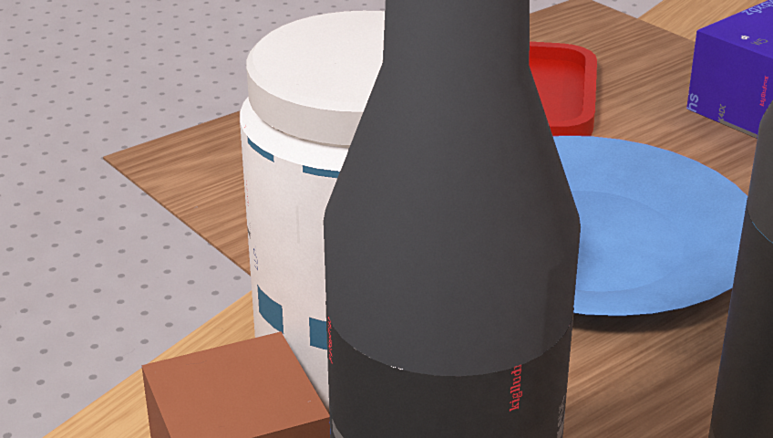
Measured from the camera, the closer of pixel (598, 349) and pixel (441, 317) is pixel (441, 317).
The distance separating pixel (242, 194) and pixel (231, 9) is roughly 78.0 inches.
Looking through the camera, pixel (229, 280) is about 67.5 inches away.
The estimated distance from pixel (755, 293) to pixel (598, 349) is 5.6 inches.
